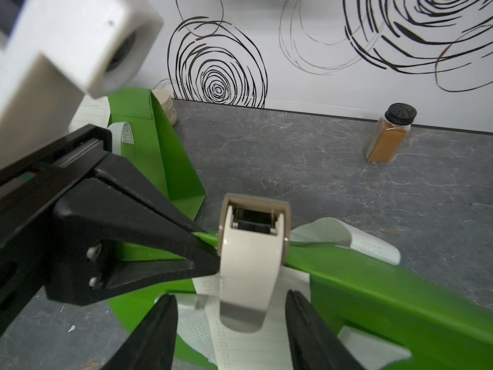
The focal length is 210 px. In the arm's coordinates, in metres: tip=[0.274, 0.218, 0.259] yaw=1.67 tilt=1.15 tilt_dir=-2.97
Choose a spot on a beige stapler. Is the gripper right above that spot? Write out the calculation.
Beige stapler: pixel (250, 272)
Spot straight below the gripper: (232, 302)
Gap right in the picture ≈ 0.009 m
Gap up in the picture ≈ 0.008 m
Picture right, in the arm's axes = (cos(yaw), sin(yaw)) = (cos(1.67), sin(1.67)) = (-0.099, 0.995)
Picture up, in the arm's axes = (-sin(yaw), cos(yaw)) = (-0.995, -0.099)
Move = gap right × picture right + gap up × picture up = 0.009 × (-0.099, 0.995) + 0.008 × (-0.995, -0.099) = (-0.009, 0.008) m
Goal = tip + move = (0.274, 0.218) + (-0.009, 0.008) = (0.265, 0.226) m
Distance to move = √((-0.009)² + 0.008²) = 0.012 m
Lined up (within 0.02 m)? 0.012 < 0.02, so yes
